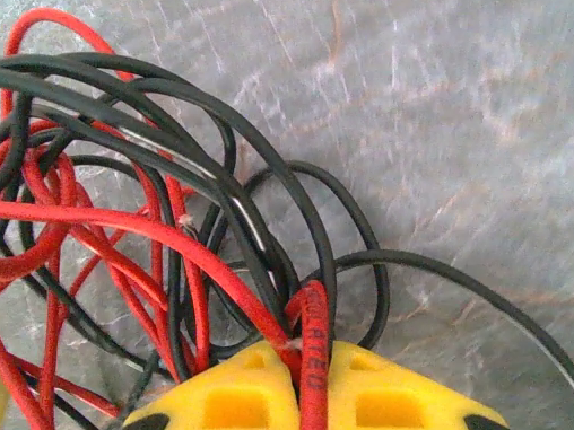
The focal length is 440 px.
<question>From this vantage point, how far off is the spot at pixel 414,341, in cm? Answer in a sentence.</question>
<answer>Measured from the camera, the spot at pixel 414,341 is 11 centimeters away.</answer>
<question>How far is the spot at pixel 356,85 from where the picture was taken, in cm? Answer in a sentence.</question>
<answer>Looking through the camera, the spot at pixel 356,85 is about 12 centimeters away.</answer>
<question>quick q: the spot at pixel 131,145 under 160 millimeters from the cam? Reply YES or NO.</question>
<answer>YES.</answer>
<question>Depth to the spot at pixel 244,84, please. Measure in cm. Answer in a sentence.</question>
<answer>Along the camera's viewing axis, the spot at pixel 244,84 is 14 centimeters out.</answer>
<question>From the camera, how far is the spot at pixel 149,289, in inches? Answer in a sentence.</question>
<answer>From where the picture was taken, the spot at pixel 149,289 is about 5 inches away.</answer>
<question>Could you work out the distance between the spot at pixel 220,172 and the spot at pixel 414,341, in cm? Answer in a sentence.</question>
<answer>The spot at pixel 220,172 and the spot at pixel 414,341 sit about 7 centimeters from each other.</answer>
